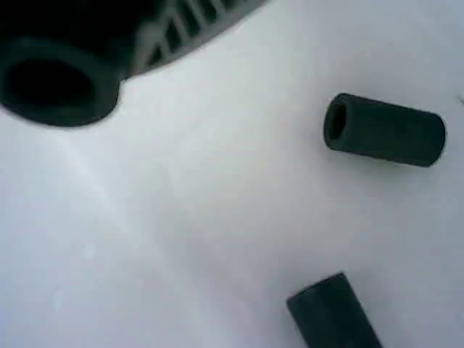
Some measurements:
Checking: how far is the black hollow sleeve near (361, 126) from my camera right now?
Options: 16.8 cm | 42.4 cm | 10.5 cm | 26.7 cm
10.5 cm
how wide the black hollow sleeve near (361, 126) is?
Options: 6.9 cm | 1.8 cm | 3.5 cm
1.8 cm
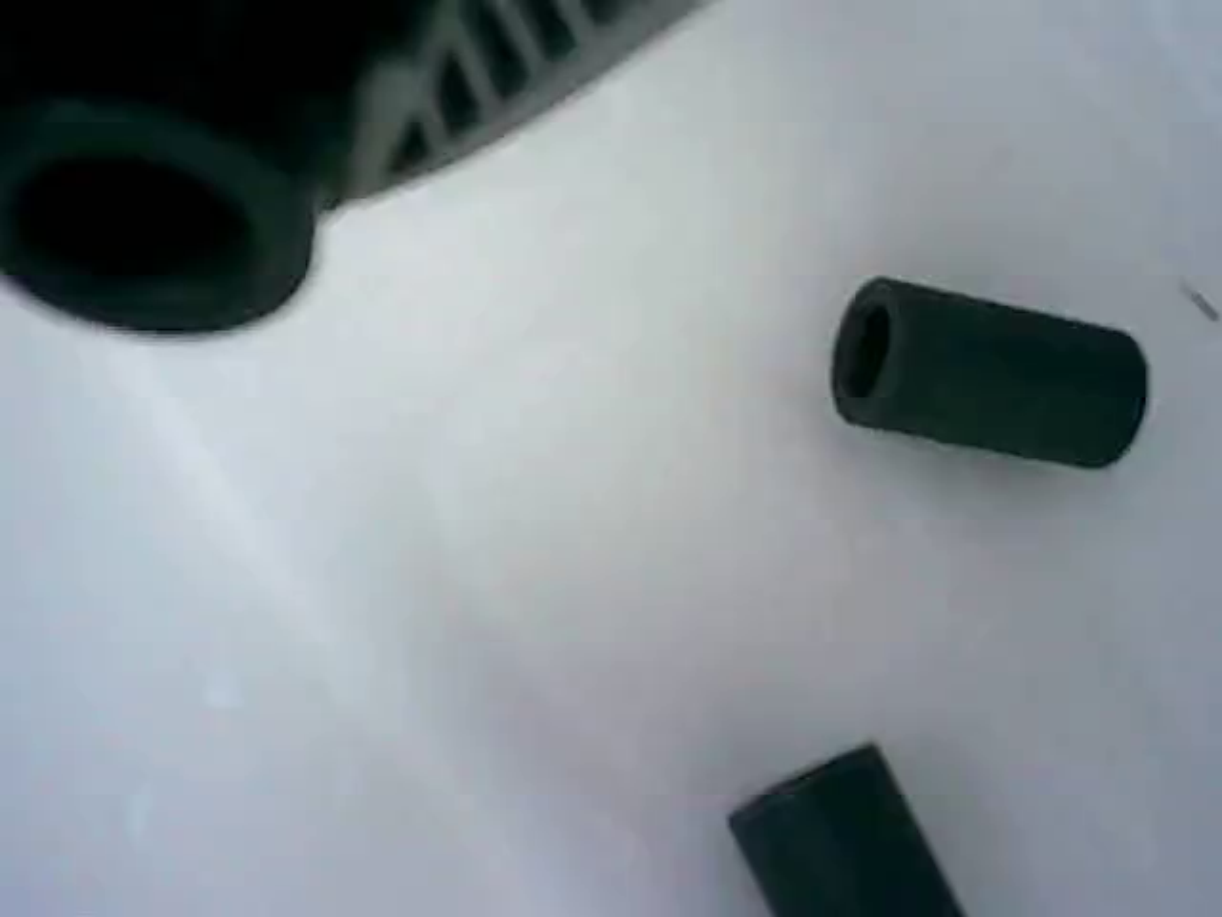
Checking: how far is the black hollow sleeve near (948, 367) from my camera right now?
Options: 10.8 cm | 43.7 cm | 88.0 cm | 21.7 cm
10.8 cm
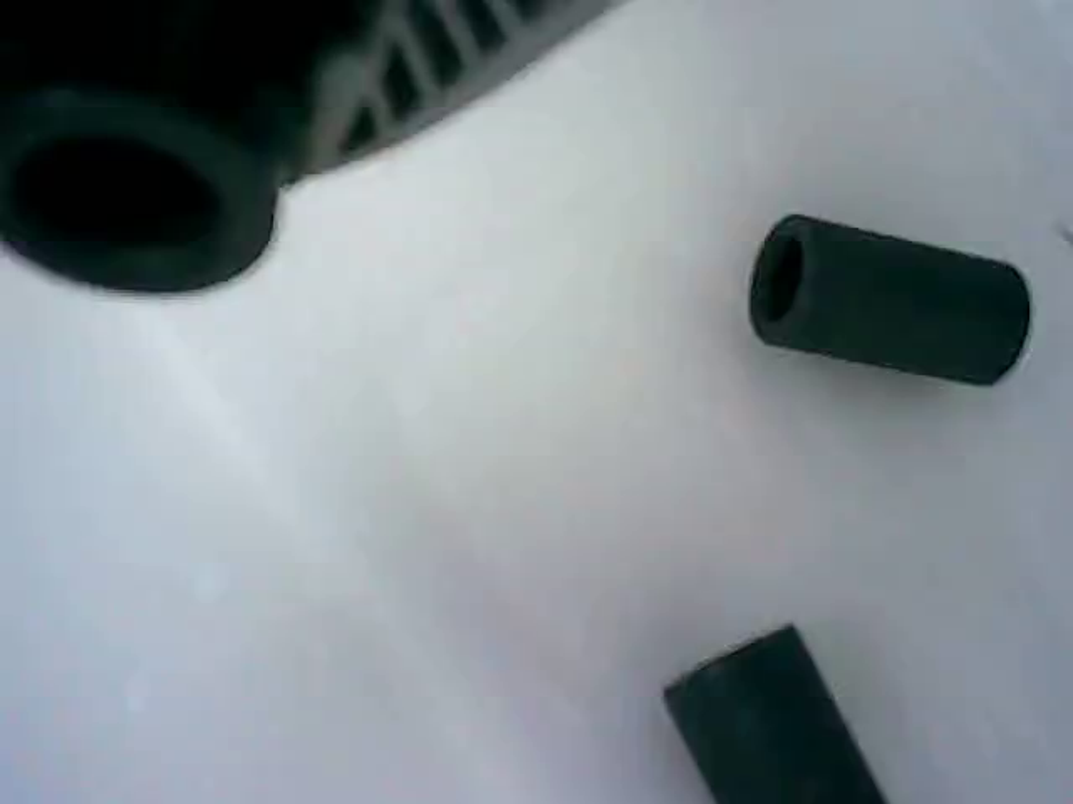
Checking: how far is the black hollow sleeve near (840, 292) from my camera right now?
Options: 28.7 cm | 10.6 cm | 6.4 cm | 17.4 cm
10.6 cm
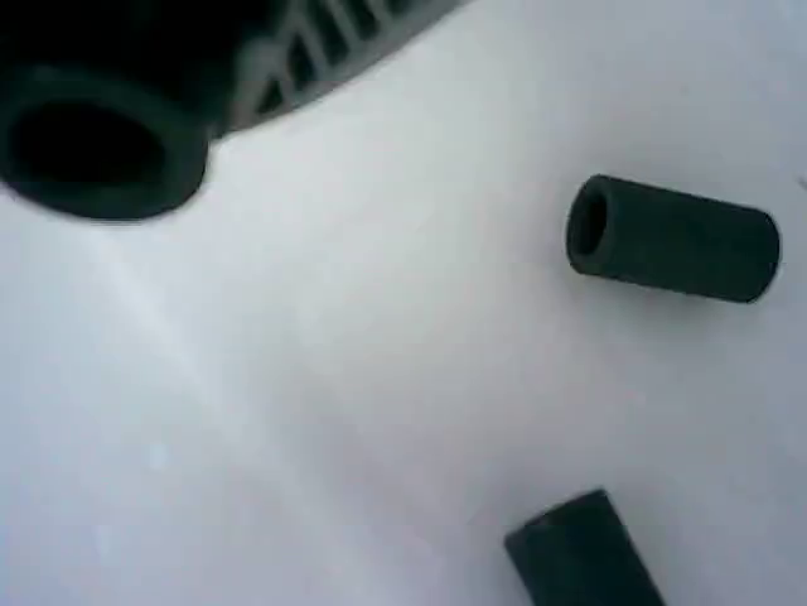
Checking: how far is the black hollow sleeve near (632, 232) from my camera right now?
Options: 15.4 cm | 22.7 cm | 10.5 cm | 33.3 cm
10.5 cm
